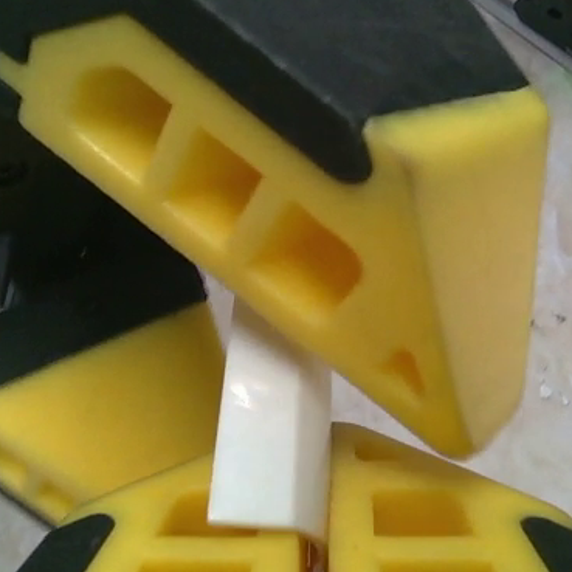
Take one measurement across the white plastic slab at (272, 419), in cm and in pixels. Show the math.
True size ≈ 1.3 cm
Edges: (220, 414), (330, 426)
Apparent size = sqrt((330 - 220)^2 + (426 - 414)^2) = 111 px
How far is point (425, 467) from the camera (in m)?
0.076
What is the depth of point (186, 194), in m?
0.063
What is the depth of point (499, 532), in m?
0.061
